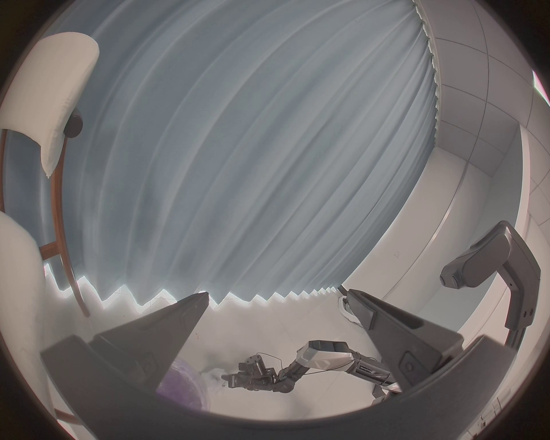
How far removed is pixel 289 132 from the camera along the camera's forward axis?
0.411 m

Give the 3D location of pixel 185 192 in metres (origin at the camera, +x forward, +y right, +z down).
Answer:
(0.385, -0.251, -0.080)

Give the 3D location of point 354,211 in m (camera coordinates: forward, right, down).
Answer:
(0.942, 0.548, -0.062)

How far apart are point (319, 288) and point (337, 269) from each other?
0.313 m

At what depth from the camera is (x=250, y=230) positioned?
67.2 centimetres

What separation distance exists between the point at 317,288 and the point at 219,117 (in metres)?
1.683

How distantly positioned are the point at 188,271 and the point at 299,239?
559mm

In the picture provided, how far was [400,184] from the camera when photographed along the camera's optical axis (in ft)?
3.772

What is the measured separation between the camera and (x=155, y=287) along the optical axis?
52.4cm

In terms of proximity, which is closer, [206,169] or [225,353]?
[206,169]

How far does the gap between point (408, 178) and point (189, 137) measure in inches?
73.54

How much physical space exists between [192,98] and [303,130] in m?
0.329

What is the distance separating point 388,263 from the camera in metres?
1.673

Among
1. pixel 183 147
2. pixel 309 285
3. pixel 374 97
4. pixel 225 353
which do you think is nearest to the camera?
pixel 183 147

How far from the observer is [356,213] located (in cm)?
97.7

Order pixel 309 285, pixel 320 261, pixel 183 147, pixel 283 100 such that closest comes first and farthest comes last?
pixel 183 147 → pixel 283 100 → pixel 320 261 → pixel 309 285

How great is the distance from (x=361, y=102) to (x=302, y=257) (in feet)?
2.983

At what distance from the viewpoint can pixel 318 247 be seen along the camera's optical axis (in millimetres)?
959

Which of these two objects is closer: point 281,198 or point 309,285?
point 281,198

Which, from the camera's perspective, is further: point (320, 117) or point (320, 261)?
point (320, 261)

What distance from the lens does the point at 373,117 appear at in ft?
1.779

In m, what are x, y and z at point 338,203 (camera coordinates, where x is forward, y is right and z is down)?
(0.798, 0.361, -0.095)

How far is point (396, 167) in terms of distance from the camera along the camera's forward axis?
94.0cm
